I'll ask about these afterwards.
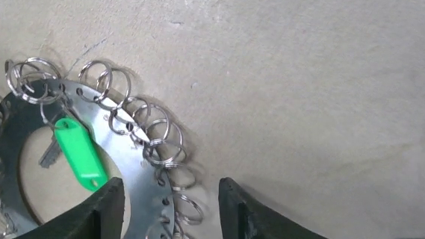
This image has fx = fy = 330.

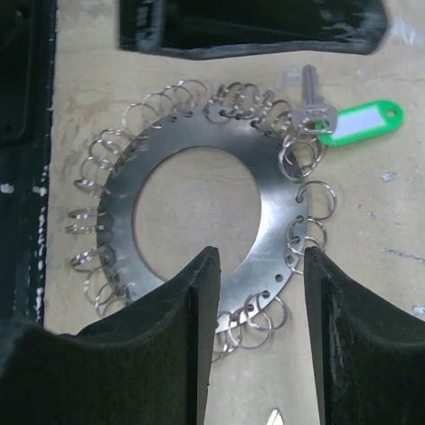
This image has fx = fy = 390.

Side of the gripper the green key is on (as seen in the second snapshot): right
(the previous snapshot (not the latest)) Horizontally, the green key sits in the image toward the left.
